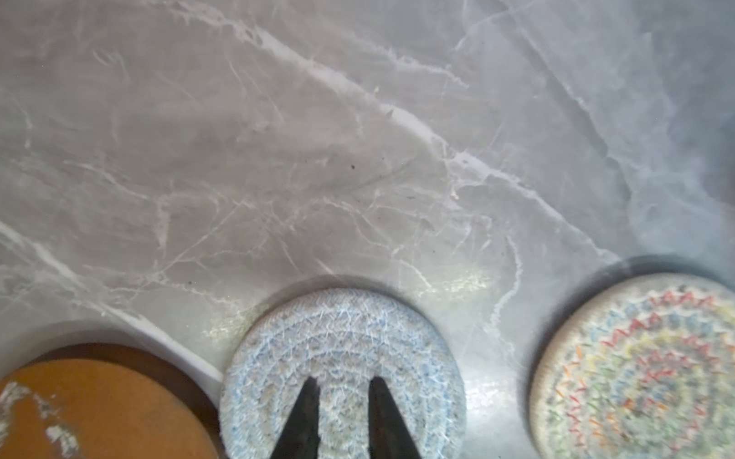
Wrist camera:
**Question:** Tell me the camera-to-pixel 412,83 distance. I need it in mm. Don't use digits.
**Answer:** one hundred nineteen millimetres

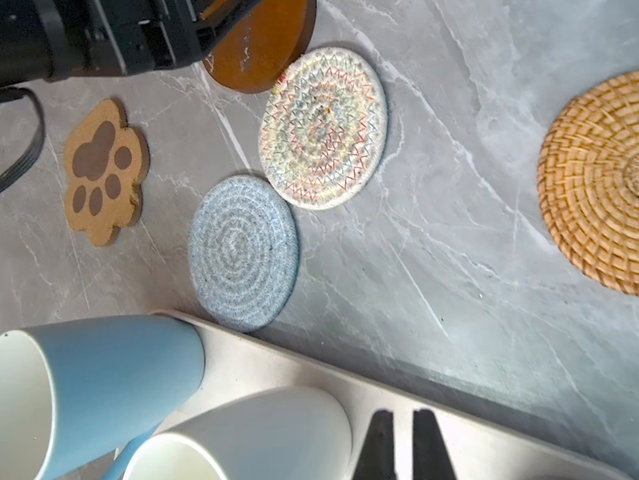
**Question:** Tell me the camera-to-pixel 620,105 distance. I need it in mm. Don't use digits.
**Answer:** one hundred seventy-nine millimetres

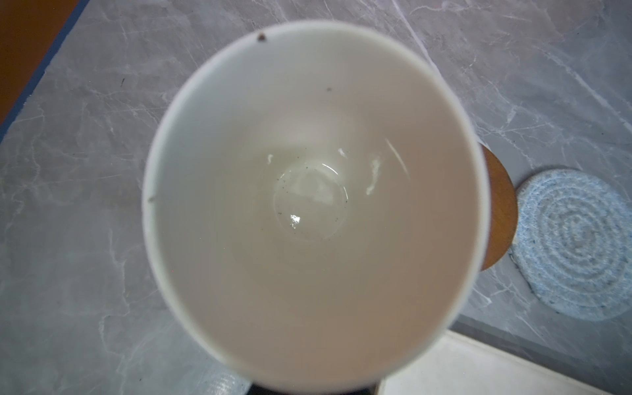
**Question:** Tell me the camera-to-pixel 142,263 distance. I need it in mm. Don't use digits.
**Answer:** one hundred seventy-eight millimetres

